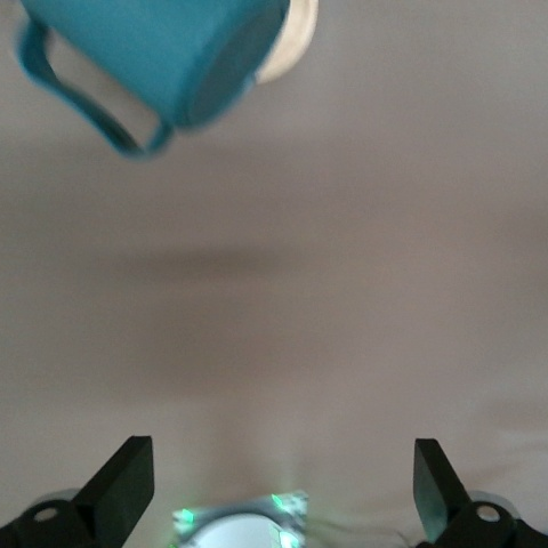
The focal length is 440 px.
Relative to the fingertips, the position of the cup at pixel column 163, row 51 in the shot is higher.
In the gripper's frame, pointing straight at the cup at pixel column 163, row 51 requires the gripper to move up.
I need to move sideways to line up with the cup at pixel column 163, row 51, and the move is 5 centimetres left.
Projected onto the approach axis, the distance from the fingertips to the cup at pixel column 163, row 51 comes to 3 centimetres.
